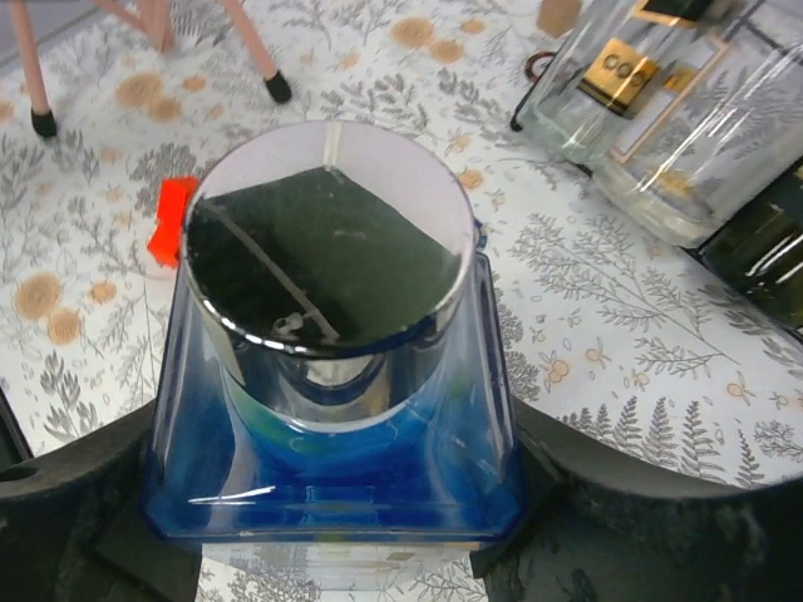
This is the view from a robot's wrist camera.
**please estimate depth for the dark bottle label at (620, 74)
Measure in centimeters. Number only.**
35.3

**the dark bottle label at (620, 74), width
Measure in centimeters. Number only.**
3.5

